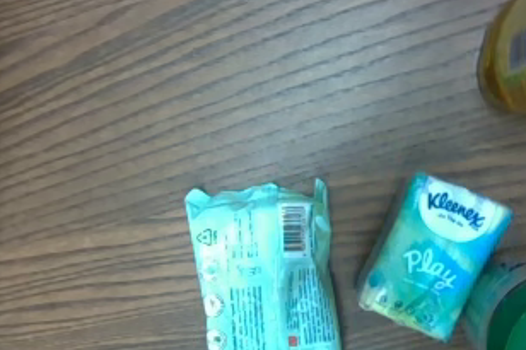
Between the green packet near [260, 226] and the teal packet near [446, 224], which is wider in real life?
the green packet

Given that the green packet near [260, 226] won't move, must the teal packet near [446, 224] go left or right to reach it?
left

